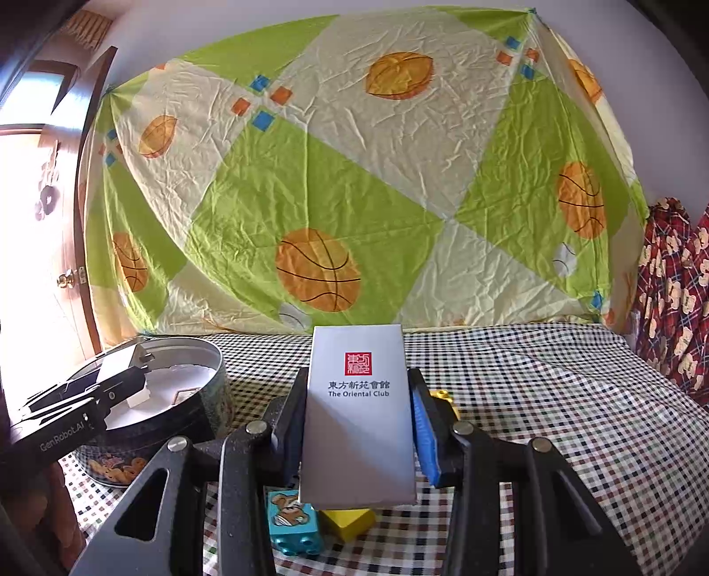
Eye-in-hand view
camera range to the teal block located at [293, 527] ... 12.1 centimeters
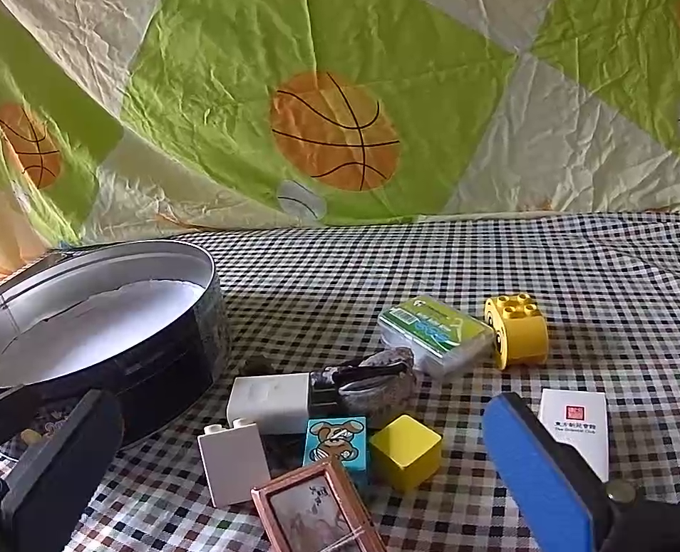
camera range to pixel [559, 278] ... 39.2 centimeters
